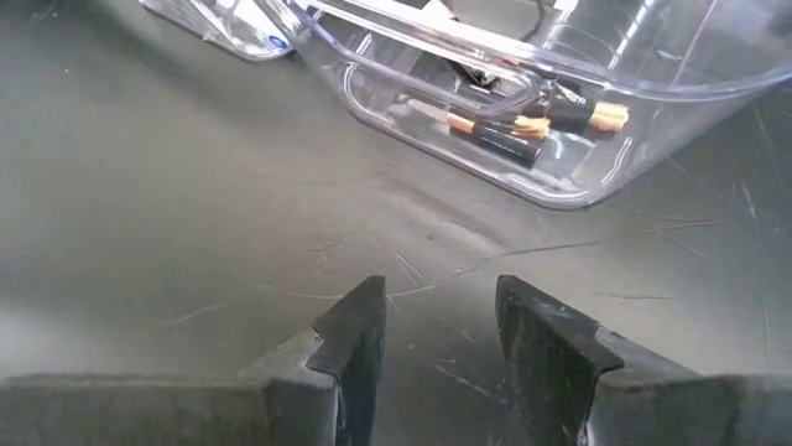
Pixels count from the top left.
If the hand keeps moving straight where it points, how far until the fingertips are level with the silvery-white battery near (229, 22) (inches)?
6.9
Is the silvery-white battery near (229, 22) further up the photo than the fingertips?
yes
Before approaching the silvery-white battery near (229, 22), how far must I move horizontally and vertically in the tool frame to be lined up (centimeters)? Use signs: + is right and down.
(-11.3, -8.6)
